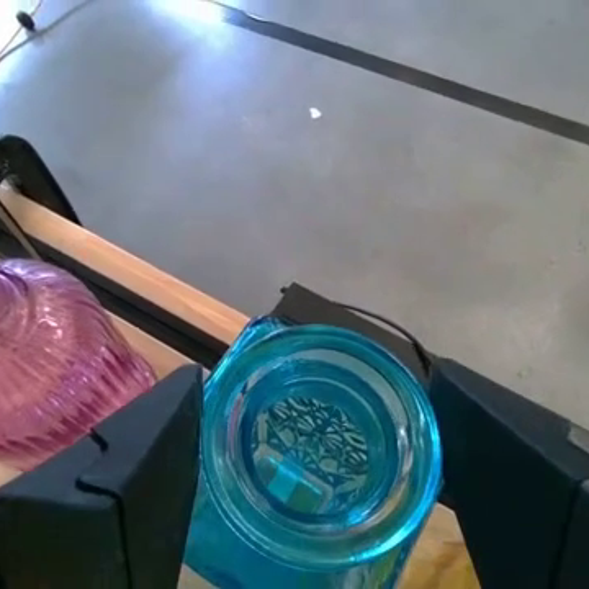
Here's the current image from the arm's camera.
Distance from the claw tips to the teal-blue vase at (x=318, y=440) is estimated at 11mm.
